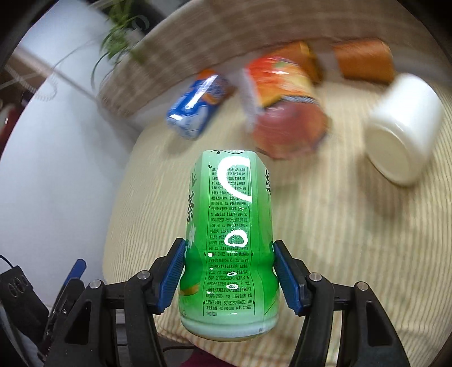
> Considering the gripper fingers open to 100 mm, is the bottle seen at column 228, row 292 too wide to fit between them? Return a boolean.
false
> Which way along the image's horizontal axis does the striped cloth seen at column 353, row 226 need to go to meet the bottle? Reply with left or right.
left
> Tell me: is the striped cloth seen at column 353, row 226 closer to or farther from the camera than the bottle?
farther
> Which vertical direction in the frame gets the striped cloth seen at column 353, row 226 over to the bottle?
down
